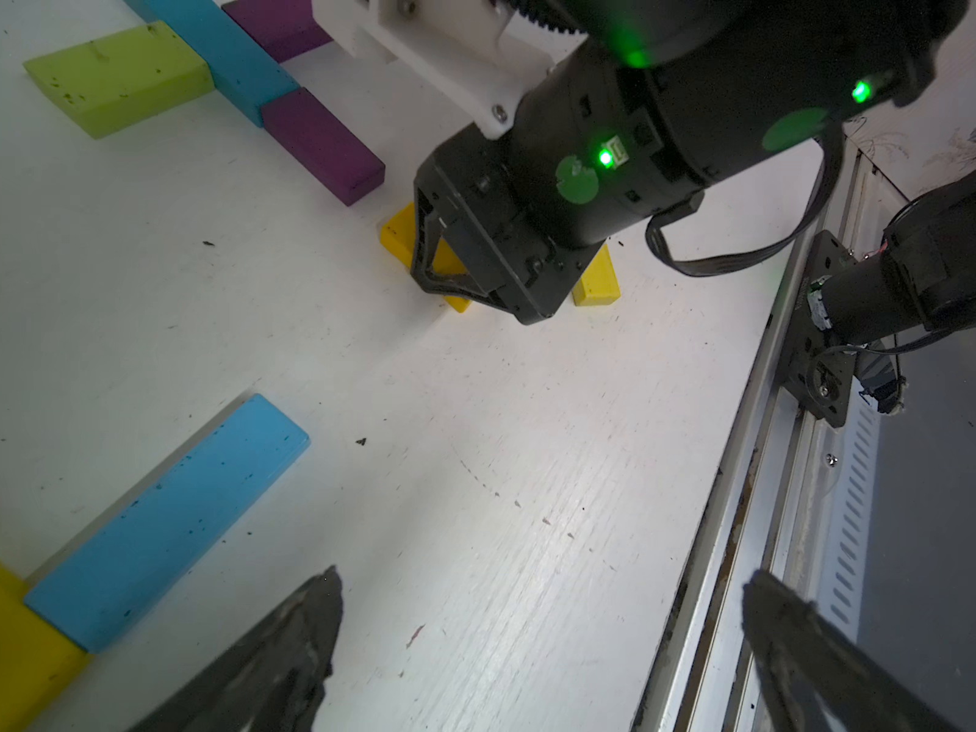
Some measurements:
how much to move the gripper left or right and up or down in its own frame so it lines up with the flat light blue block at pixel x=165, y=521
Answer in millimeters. 137mm left, 28mm down
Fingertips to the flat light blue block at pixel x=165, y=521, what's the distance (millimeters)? about 148mm
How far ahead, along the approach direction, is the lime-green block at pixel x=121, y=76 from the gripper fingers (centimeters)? about 16.4cm
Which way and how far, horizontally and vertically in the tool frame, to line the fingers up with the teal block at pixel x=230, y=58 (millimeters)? 164mm left, 124mm up
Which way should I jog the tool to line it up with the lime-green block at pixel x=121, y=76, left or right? left
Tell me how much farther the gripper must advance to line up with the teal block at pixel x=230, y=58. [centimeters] about 19.8cm
